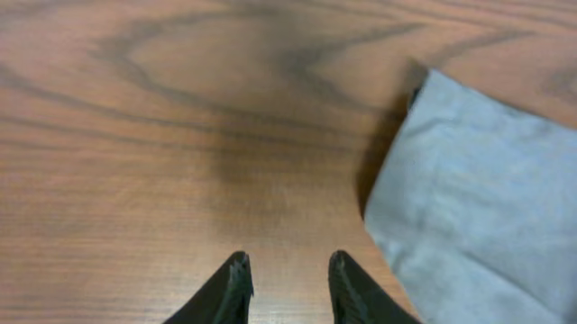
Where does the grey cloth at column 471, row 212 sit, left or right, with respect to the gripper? right
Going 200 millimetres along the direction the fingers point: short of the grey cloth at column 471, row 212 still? no
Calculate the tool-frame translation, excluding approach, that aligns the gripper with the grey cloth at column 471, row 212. right by 121 millimetres, down by 43 millimetres
